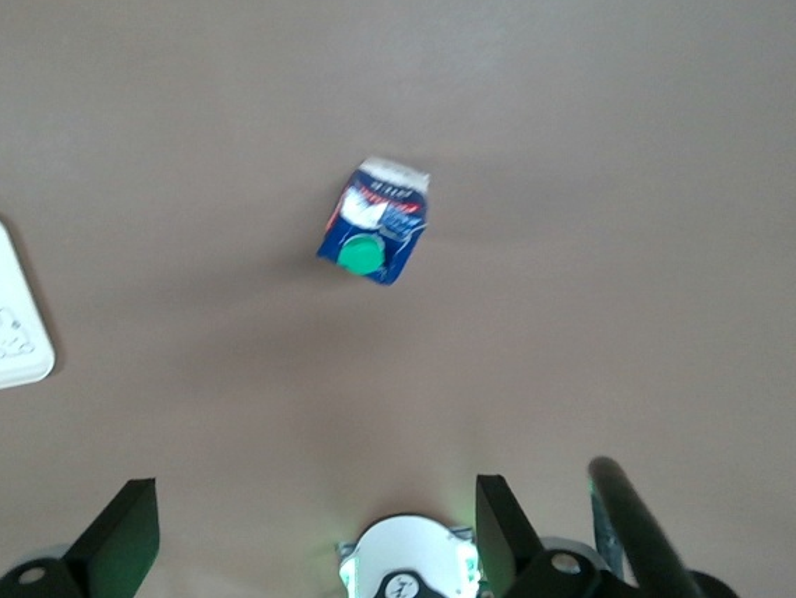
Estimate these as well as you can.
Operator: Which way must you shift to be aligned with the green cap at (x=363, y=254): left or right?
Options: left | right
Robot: right
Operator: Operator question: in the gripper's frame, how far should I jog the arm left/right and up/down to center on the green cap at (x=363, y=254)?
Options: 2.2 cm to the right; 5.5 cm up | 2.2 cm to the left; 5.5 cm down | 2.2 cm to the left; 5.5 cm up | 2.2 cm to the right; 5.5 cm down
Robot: 2.2 cm to the right; 5.5 cm up
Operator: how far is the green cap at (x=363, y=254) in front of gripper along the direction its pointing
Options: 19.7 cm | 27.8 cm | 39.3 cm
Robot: 27.8 cm
